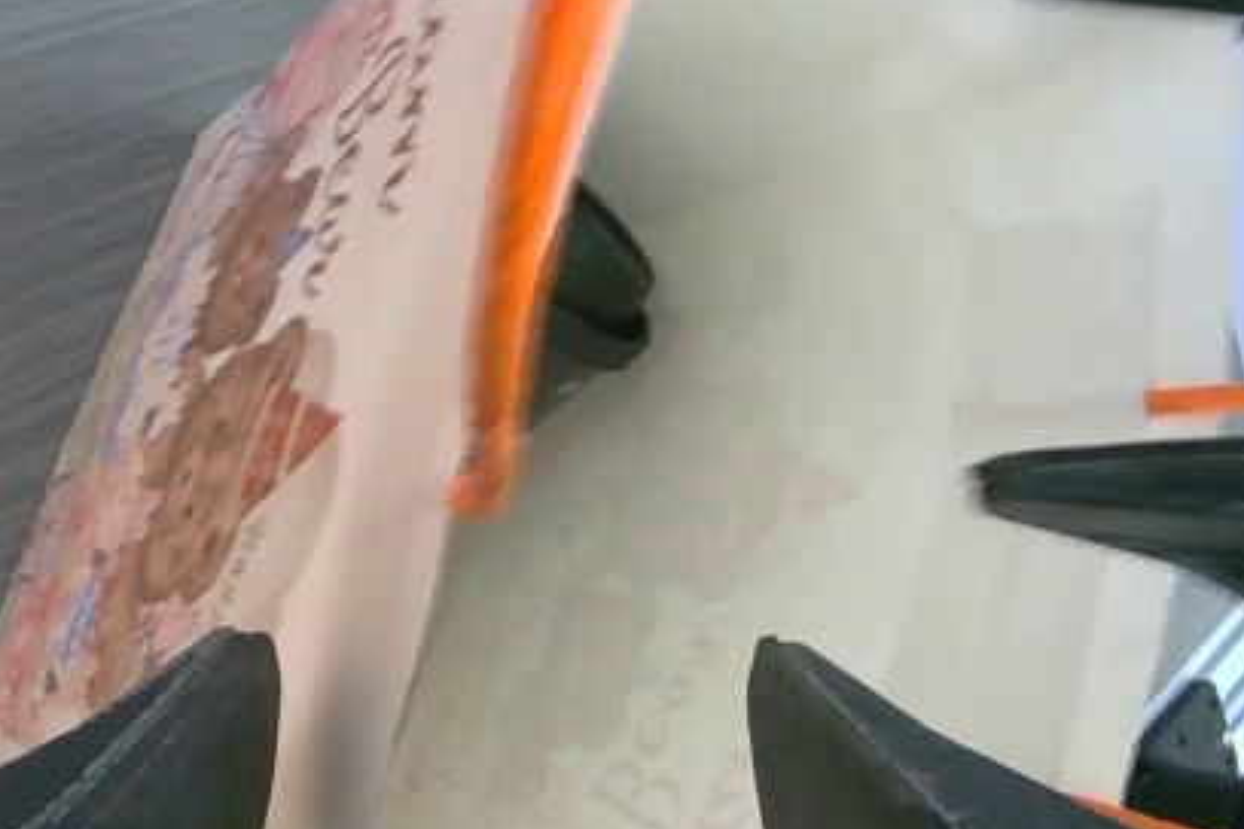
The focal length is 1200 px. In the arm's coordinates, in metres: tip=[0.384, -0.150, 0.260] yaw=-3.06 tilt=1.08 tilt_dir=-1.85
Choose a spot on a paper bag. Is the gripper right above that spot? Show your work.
Paper bag: at (922, 193)
Going straight down, the gripper lands at: (62, 631)
Gap right in the picture: about 0.129 m
Gap up in the picture: about 0.096 m
Picture right, in the arm's axes = (cos(yaw), sin(yaw)) = (cos(-3.06), sin(-3.06)) = (-0.997, -0.082)
Picture up, in the arm's axes = (-sin(yaw), cos(yaw)) = (0.082, -0.997)
Move = gap right * picture right + gap up * picture up = 0.129 * (-0.997, -0.082) + 0.096 * (0.082, -0.997) = (-0.121, -0.106) m
Goal = tip + move = (0.384, -0.150) + (-0.121, -0.106) = (0.263, -0.256) m
Distance to move = sqrt((-0.121)^2 + (-0.106)^2) = 0.161 m
Lined up (within 0.02 m)? 0.161 >= 0.02, so no
